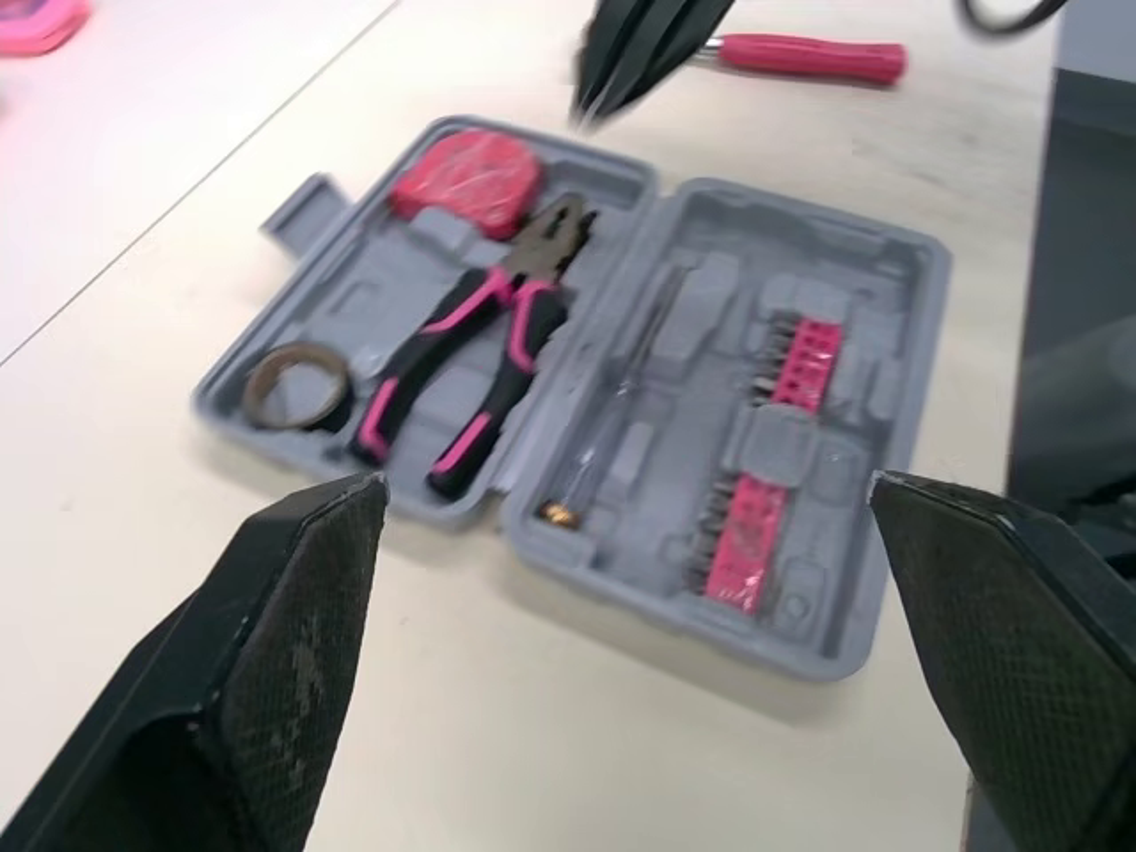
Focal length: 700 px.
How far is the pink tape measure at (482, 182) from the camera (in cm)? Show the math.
Real span: about 6.1 cm
Edge pixels: (412, 166), (538, 195)
Span in pixels = sqrt((538 - 412)^2 + (195 - 166)^2) = 129 px
Distance from the camera = focal length * real span / span in pixels = 700 * 6.1 / 129 = 33.1 cm
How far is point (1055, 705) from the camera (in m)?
0.064
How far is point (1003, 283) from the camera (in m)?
0.306
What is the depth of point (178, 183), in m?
0.353
